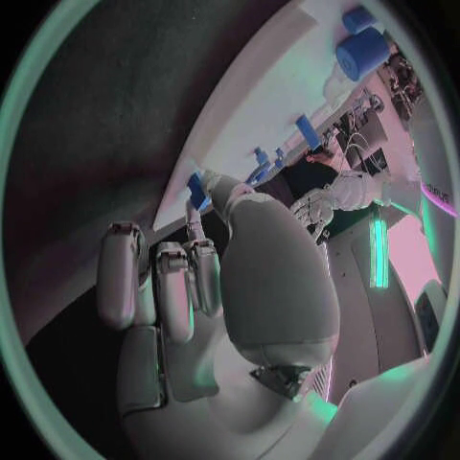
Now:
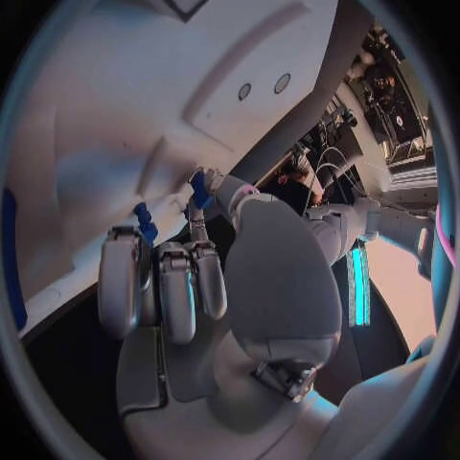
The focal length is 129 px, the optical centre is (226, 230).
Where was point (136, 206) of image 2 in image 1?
[278, 147]
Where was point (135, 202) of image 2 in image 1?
[280, 145]
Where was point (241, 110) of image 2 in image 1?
[321, 117]
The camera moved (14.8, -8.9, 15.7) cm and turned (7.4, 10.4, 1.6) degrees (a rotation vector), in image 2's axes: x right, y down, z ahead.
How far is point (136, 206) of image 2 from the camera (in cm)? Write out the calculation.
Same point in image 1: (278, 147)
Lens distortion: too large to triangulate
Estimated depth ≈ 10.9 cm
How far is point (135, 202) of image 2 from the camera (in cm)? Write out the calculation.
Same point in image 1: (280, 145)
Lens distortion: too large to triangulate
Estimated depth ≈ 10.4 cm
